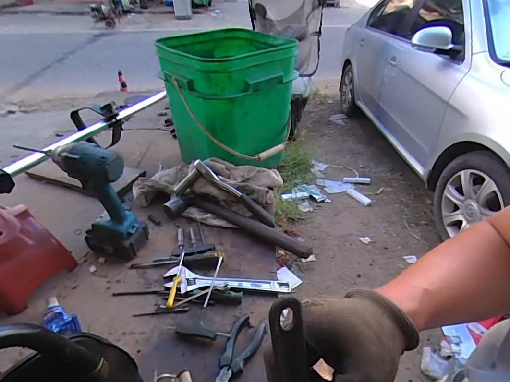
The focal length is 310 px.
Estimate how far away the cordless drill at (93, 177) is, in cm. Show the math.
Edges: (67, 143), (136, 255)
Real size ≈ 26.5 cm
Size in the image = √((136 − 67)² + (255 − 143)²) = 132 px
Depth = focal length × real size ÷ size in the image = 310 × 26.5 ÷ 132 = 62.2 cm
